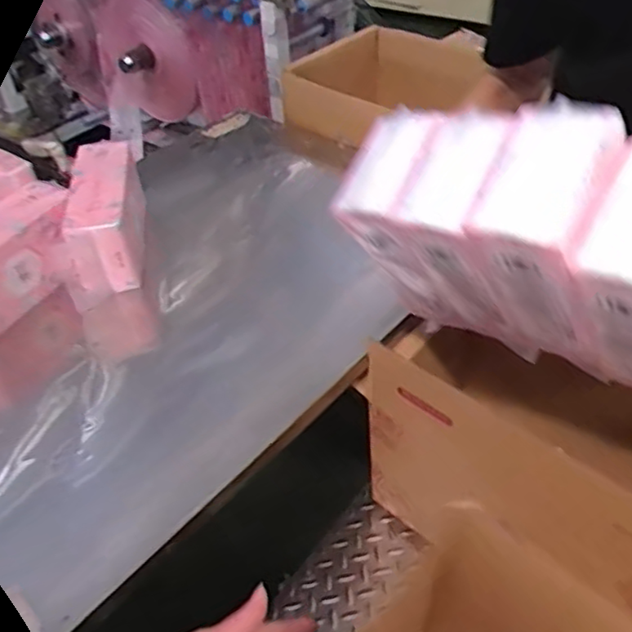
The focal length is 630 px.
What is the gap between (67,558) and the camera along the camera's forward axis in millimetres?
1287

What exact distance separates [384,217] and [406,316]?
29.6 cm

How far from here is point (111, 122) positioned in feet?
6.157

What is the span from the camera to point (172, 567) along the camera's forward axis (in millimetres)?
1872

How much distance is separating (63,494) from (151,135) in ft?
3.764

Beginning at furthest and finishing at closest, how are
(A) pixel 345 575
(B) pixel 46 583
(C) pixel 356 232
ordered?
(B) pixel 46 583
(A) pixel 345 575
(C) pixel 356 232

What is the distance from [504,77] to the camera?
0.854 metres

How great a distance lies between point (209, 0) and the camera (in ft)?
5.345

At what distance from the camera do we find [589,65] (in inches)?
28.49

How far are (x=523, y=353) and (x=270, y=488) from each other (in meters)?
1.253

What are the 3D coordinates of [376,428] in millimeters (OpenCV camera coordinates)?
(85, 159, 890)

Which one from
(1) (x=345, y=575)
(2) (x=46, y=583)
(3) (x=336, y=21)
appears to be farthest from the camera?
(3) (x=336, y=21)

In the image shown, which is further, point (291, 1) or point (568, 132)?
point (291, 1)

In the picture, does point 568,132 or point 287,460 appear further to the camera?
point 287,460

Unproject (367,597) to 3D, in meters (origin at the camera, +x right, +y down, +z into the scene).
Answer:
(0.076, 0.413, 0.925)

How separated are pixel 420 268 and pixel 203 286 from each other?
0.563 m

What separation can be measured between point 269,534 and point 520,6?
5.074ft

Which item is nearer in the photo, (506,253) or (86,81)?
(506,253)

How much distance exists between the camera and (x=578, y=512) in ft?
2.152

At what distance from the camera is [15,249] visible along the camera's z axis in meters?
0.849

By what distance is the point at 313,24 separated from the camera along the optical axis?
5.811 ft

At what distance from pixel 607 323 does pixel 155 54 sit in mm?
1549

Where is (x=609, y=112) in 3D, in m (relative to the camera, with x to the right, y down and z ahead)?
(0.238, -0.165, 0.511)
